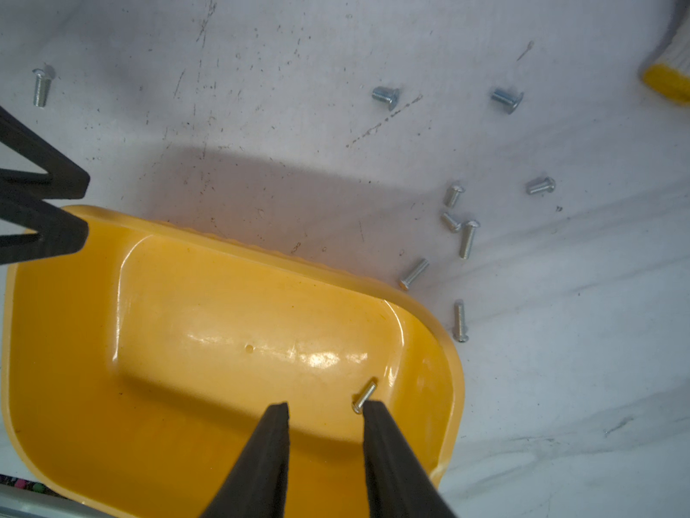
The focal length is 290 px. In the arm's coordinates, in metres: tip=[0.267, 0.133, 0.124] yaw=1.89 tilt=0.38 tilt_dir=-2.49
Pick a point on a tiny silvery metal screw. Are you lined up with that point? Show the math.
Tiny silvery metal screw: at (421, 265)
Spot straight below the gripper: (345, 315)
Error right in the picture: about 0.050 m
Error up in the picture: about 0.034 m
Picture right, in the arm's axes = (cos(yaw), sin(yaw)) = (cos(1.89), sin(1.89)) = (-0.314, 0.949)
Picture up, in the arm's axes = (-sin(yaw), cos(yaw)) = (-0.949, -0.314)
Move = error right * picture right + error up * picture up = 0.050 * (-0.314, 0.949) + 0.034 * (-0.949, -0.314) = (-0.048, 0.037) m
Goal = tip + move = (0.267, 0.133) + (-0.048, 0.037) = (0.219, 0.170) m
Distance to move = sqrt((-0.048)^2 + 0.037^2) = 0.061 m
Lined up (within 0.02 m)? 0.061 >= 0.02, so no
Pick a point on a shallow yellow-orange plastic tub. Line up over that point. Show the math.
Shallow yellow-orange plastic tub: at (168, 330)
Spot straight below the gripper: (345, 315)
Error right in the picture: about -0.134 m
Error up in the picture: about -0.017 m
Picture right, in the arm's axes = (cos(yaw), sin(yaw)) = (cos(1.89), sin(1.89)) = (-0.314, 0.949)
Picture up, in the arm's axes = (-sin(yaw), cos(yaw)) = (-0.949, -0.314)
Move = error right * picture right + error up * picture up = -0.134 * (-0.314, 0.949) + (-0.017) * (-0.949, -0.314) = (0.058, -0.122) m
Goal = tip + move = (0.267, 0.133) + (0.058, -0.122) = (0.325, 0.011) m
Distance to move = sqrt(0.058^2 + (-0.122)^2) = 0.135 m
Lined up to begin with (within 0.02 m)? 0.135 >= 0.02, so no
